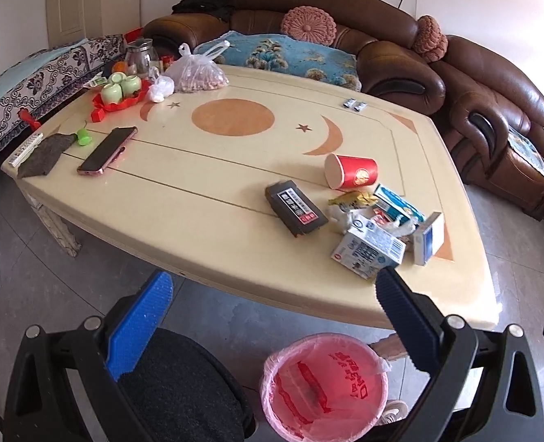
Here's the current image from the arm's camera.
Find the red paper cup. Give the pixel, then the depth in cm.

(352, 176), 40.8cm

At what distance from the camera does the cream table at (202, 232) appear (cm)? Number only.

36.3

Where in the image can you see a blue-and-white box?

(430, 238)

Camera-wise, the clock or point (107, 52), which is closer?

can't see any clock

